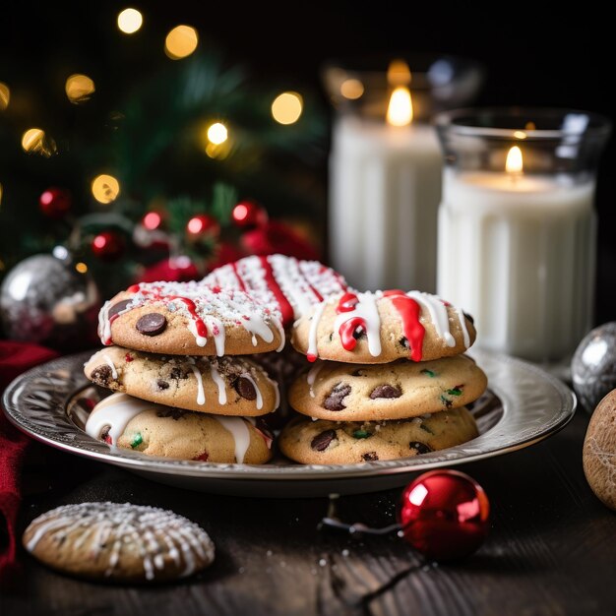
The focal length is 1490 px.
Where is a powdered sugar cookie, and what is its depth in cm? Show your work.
Pixel: (119, 543)
Edge pixels: (25, 535), (214, 549)
Size in the image = √((214 − 25)² + (549 − 535)²) = 190 px
Actual size ≈ 6.5 cm
Distance = focal length × actual size ÷ size in the image = 1490 × 6.5 ÷ 190 = 51.0 cm
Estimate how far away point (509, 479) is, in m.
0.596
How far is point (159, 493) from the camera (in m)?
0.577
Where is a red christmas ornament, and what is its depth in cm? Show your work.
Pixel: (445, 515)
Edge pixels: (410, 483), (477, 547)
Size in the image = √((477 − 410)² + (547 − 483)²) = 93 px
Actual size ≈ 3.2 cm
Distance = focal length × actual size ÷ size in the image = 1490 × 3.2 ÷ 93 = 51.3 cm
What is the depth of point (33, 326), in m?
0.731
